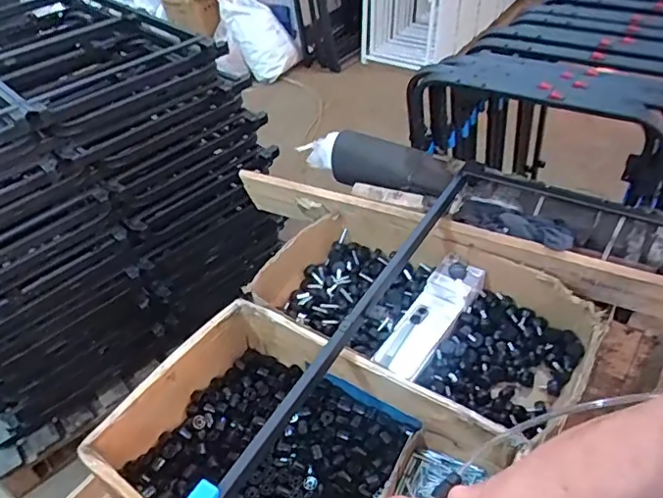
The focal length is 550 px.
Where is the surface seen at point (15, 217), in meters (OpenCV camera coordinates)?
(-0.751, -0.076, 1.312)

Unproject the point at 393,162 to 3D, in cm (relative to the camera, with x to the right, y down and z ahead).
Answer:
(14.2, -19.8, 126.3)

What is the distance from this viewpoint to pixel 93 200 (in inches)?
54.95

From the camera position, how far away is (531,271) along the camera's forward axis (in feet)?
3.275

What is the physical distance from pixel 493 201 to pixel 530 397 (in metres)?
0.379

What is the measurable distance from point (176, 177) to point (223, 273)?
1.262 ft

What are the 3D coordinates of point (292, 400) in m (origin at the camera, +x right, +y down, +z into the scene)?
(-0.058, 0.227, 0.828)

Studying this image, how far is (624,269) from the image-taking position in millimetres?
931

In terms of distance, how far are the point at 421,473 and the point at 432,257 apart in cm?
43.5

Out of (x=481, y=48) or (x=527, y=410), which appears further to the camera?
(x=481, y=48)

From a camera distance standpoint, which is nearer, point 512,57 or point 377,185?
point 512,57

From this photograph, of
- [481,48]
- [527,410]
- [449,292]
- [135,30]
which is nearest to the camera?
[527,410]

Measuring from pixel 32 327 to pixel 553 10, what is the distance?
1.505 meters

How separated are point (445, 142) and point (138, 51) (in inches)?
45.78

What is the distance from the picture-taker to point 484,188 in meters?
1.106

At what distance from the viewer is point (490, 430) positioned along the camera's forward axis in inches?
28.98

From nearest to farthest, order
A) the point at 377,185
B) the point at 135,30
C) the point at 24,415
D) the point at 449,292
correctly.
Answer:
the point at 449,292, the point at 377,185, the point at 24,415, the point at 135,30

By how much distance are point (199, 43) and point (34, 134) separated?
1.698ft

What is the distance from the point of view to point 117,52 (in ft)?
6.449

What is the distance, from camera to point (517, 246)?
1009 millimetres

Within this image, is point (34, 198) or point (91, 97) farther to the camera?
point (91, 97)

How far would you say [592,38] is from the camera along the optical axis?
3.750 feet

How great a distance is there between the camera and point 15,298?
4.543 feet
